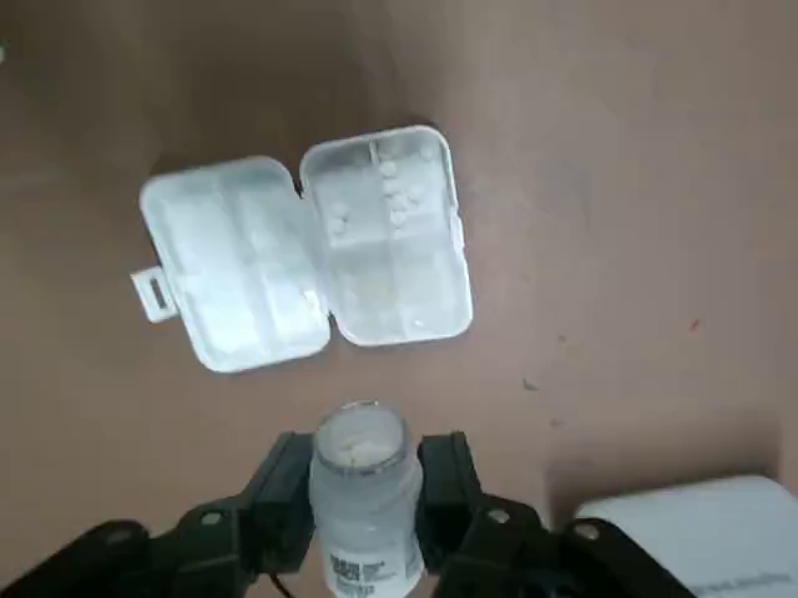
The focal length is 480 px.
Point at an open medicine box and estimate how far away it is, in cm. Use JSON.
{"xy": [236, 268], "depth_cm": 25.7}
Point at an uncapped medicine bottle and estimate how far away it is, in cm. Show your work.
Pixel: (360, 511)
Edges: (309, 499), (418, 499)
Apparent span = 418 - 309 = 109 px
True span ≈ 2.6 cm
Distance from the camera = focal length · true span / apparent span = 480 · 2.6 / 109 = 11.4 cm
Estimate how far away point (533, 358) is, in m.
0.292
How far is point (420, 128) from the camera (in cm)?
22.3
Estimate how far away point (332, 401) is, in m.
0.306
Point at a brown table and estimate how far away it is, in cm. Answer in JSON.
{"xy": [624, 148], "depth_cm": 24.6}
